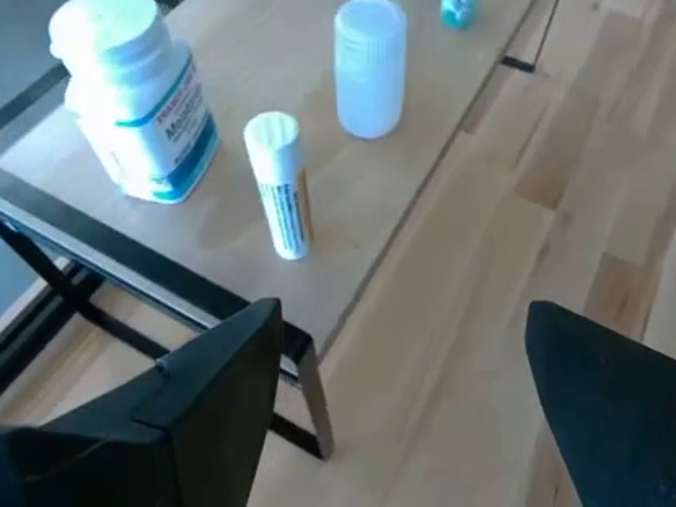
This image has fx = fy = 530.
Operator: Estimate the straight-line distance from the gripper tips to the black frame rail at pixel (x=31, y=220). I need it in mm. A rough figure will do. Just the number.
Robot: 174
Operator: how much further forward from fingertips to the slim white tube at pixel (x=271, y=131)
I need it in mm. A rough figure will do. Just the number.
Robot: 77
Operator: Should the arm shift up or down, in the image from its camera, to be aimed at the small cylindrical plastic bottle at pixel (x=463, y=0)?
Robot: up
Operator: Left or right: where is the small cylindrical plastic bottle at pixel (x=463, y=0) relative to the jaws?
Robot: right
Operator: Along the gripper frame's vertical axis, how far is the slim white tube at pixel (x=271, y=131) from where the gripper points (mm)? A rough figure will do. Just the number. Positive means down.
Robot: -28
Operator: Figure out whether the slim white tube at pixel (x=271, y=131) lies left or right of the hand.
Robot: left
